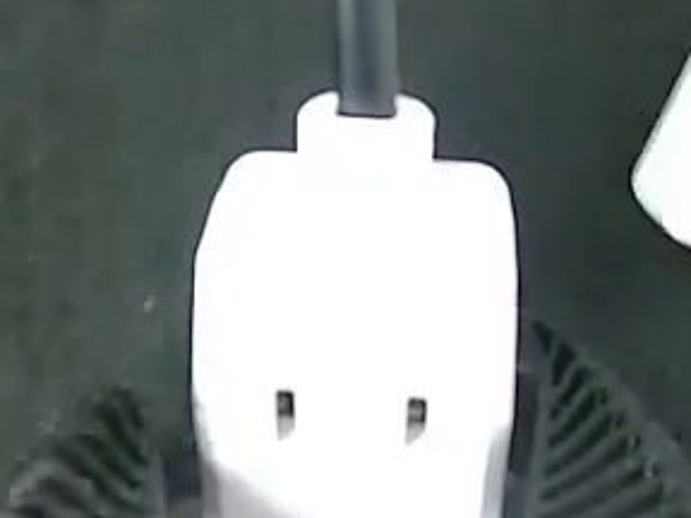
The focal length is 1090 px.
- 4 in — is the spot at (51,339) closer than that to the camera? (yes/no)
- no
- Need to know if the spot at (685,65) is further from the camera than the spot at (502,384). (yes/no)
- yes
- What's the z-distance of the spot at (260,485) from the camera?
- 4.3 in
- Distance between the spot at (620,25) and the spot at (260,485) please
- 3.5 in
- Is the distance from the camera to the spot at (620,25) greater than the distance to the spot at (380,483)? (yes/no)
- yes
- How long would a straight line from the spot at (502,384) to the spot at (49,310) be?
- 3.3 in
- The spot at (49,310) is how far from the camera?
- 6.6 in
